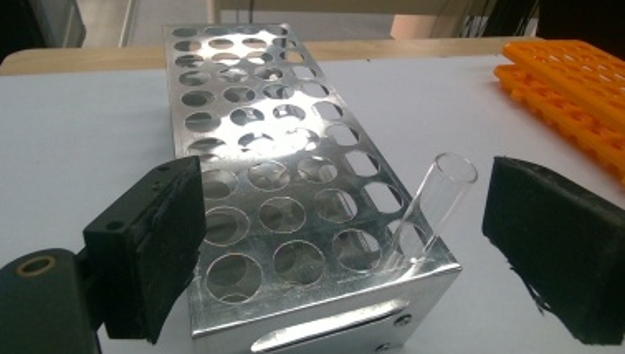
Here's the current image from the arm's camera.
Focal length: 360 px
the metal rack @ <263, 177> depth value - 16 cm
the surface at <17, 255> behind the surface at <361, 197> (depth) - 4 cm
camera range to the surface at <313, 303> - 12 cm
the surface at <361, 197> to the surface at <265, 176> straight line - 4 cm
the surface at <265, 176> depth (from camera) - 16 cm
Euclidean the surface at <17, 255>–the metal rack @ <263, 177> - 15 cm
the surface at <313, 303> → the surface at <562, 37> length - 154 cm
